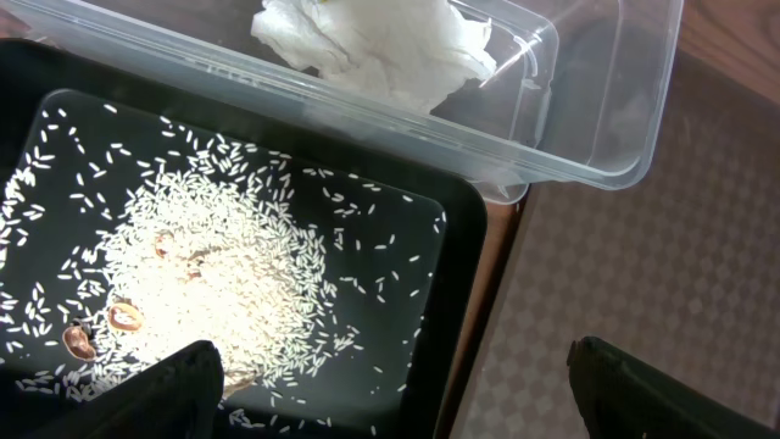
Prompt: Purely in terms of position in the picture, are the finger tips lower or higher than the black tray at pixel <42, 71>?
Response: lower

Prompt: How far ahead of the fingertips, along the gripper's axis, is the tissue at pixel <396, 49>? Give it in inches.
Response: 7.3

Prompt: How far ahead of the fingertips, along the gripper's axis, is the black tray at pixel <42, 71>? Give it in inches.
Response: 5.8

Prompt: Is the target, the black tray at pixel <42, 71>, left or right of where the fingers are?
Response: left

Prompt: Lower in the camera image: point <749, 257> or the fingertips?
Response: the fingertips

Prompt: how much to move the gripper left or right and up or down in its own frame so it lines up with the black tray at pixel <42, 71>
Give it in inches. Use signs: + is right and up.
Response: -7.2, 2.0

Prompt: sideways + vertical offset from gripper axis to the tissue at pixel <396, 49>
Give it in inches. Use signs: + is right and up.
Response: 0.1, 2.4

